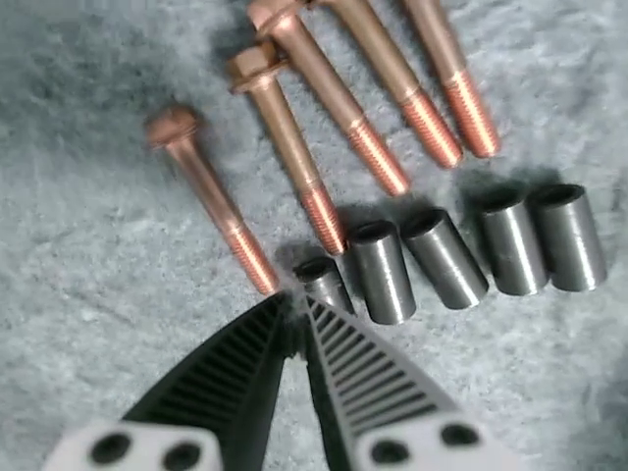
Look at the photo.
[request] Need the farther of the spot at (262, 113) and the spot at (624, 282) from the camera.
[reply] The spot at (624, 282) is deeper.
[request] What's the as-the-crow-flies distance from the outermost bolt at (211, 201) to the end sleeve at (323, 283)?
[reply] About 48 millimetres apart.
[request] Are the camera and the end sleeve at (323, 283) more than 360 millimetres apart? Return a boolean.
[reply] False
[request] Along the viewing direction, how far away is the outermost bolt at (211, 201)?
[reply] Approximately 153 millimetres.
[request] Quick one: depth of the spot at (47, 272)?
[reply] About 173 millimetres from the camera.
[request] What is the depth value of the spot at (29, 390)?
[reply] 196 millimetres or so.
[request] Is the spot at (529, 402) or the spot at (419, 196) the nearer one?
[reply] the spot at (419, 196)
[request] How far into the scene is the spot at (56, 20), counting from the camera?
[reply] Close to 140 millimetres.
